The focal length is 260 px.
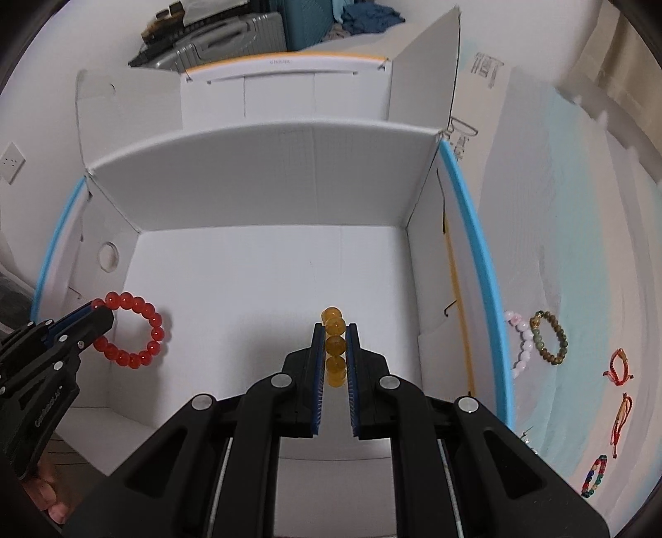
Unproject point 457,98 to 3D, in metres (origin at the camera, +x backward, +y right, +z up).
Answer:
(-0.418, 0.263, 0.373)

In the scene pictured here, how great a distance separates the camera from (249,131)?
0.15 meters

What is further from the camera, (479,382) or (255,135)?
(255,135)

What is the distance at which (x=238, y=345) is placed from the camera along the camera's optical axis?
0.20 m

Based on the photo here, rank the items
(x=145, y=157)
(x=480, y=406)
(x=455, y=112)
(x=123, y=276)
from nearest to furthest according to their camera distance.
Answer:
1. (x=480, y=406)
2. (x=145, y=157)
3. (x=123, y=276)
4. (x=455, y=112)

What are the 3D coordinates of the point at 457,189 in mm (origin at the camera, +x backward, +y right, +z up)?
(-137, 73, 49)

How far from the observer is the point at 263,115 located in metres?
0.33

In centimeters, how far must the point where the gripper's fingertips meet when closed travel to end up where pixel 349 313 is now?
9.0

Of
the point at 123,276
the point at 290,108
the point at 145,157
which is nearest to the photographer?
the point at 145,157

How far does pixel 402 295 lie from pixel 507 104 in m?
0.62

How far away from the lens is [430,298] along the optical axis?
7.38 inches

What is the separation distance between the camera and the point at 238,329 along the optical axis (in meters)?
0.21

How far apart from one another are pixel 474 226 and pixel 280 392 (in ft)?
0.40

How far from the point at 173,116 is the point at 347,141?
0.33m

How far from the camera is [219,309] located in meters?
0.22

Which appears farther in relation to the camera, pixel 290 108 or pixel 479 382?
pixel 290 108

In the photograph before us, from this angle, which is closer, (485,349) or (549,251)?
(485,349)

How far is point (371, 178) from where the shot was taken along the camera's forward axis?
20.0cm

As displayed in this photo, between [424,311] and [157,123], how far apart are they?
1.372 ft

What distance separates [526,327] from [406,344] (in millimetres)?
132

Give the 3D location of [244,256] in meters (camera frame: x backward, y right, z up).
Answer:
(-0.241, -0.092, 0.013)

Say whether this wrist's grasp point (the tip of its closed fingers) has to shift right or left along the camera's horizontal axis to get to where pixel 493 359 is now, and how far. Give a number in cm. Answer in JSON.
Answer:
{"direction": "right", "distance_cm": 7.1}

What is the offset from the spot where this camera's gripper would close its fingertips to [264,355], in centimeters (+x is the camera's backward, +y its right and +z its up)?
(-7.3, -6.3, -3.6)

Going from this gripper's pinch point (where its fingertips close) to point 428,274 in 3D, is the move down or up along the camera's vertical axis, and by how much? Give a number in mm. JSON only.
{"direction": "up", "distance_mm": 33}

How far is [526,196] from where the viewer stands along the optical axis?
0.29m

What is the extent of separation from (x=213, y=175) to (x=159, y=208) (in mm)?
89

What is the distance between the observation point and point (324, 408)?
184 millimetres
